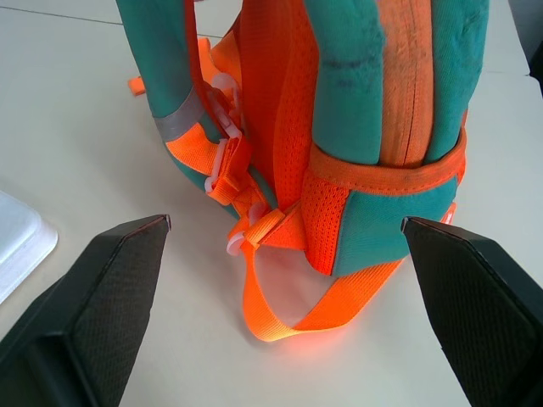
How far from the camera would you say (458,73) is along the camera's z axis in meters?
0.104

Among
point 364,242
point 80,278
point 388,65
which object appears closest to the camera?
point 80,278

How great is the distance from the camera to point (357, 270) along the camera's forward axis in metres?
0.169

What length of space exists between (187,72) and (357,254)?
0.127 meters

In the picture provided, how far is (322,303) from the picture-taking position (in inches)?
7.07

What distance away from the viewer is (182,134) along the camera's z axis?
191 millimetres

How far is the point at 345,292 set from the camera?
0.181 metres

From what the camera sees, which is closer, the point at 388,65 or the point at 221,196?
the point at 388,65

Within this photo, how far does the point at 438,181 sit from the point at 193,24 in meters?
0.133

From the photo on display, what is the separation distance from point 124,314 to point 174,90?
0.444 ft

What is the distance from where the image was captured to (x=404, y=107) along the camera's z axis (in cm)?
10.7

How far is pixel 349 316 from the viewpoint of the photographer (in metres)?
0.172

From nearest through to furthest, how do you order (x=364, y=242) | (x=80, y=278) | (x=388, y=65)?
(x=80, y=278)
(x=388, y=65)
(x=364, y=242)

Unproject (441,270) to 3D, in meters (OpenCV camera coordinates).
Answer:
(0.043, 0.016, 0.081)

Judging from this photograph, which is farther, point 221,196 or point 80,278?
point 221,196

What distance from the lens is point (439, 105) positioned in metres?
0.109

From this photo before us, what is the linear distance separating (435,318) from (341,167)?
2.40 inches

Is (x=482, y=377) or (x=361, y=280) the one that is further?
(x=361, y=280)

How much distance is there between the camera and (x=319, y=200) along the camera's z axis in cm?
13.8

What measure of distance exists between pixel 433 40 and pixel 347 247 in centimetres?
8.9

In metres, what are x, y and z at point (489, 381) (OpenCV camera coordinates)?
(0.043, 0.034, 0.063)

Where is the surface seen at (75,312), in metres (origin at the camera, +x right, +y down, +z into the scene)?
(-0.033, 0.019, 0.056)

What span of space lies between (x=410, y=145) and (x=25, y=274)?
0.214 meters
